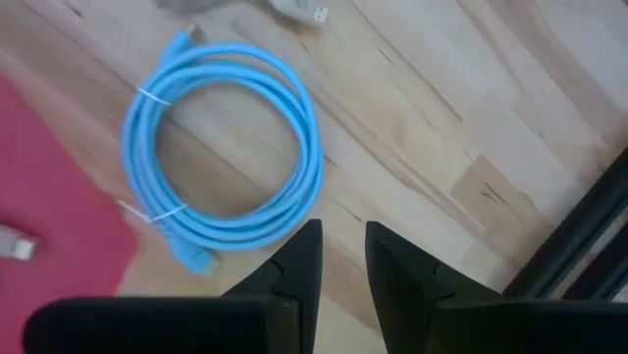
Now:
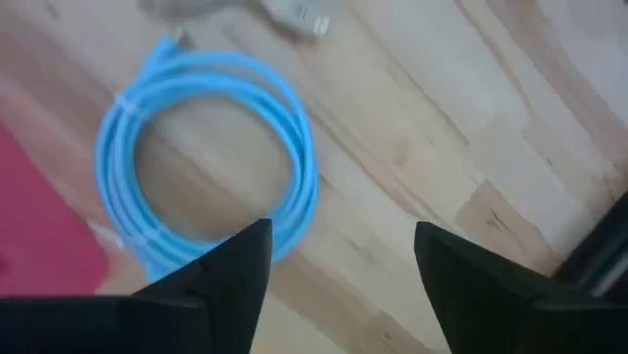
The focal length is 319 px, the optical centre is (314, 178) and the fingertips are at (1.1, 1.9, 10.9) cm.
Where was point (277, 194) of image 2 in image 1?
[286, 173]
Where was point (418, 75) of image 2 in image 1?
[413, 58]
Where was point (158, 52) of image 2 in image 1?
[173, 46]
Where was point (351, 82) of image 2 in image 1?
[351, 66]
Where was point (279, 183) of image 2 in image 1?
[287, 163]
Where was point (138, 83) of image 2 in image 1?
[157, 74]
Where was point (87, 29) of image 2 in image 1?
[109, 27]
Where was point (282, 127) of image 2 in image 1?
[289, 111]
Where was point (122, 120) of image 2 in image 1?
[145, 108]
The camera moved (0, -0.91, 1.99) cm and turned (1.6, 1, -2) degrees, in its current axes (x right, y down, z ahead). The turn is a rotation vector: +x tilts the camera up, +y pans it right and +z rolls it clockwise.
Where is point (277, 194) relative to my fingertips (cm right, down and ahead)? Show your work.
Match in image 1: (286, 173)
Lens distortion: small
Without the rotation = (286, 173) rotated by (-1.6, -1, 2) degrees = (280, 181)
Parallax in y = 181 - 194 = -13 px
Pixels from centre = 181 - 178 = 3 px
Depth = (focal length · move down - pixels from centre · move ahead) / parallax = (319 · (-0.91) - 3 · 1.99) / (-13) = (-290.29 - 5.97) / (-13) = -296.26 / (-13) = 22.8 cm
Right of the camera = (x - centre x) · depth / focal length = (277 - 314) · 22.8 / 319 = -2.6 cm
Down from the camera = (y - centre y) · depth / focal length = (194 - 178) · 22.8 / 319 = 1.1 cm
From the fingertips = (right, down, depth) - fingertips = (-2.6, 1.1, 22.8) - (1.1, 1.9, 10.9) = (-3.7, -0.8, 11.9) cm
Between the fingers? no
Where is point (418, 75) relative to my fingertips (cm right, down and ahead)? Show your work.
Match in image 1: (413, 58)
Lens distortion: small
Without the rotation = (413, 58) rotated by (-1.6, -1, 2) degrees = (410, 72)
Parallax in x = 410 - 418 = -8 px, too small to triangulate
Depth ≈ 22.6 cm
Right of the camera = (x - centre x) · depth / focal length = (418 - 314) · 22.6 / 319 = 7.4 cm
Down from the camera = (y - centre y) · depth / focal length = (75 - 178) · 22.6 / 319 = -7.3 cm
From the fingertips = (right, down, depth) - fingertips = (7.4, -7.3, 22.6) - (1.1, 1.9, 10.9) = (6.3, -9.2, 11.7) cm
Between the fingers? no
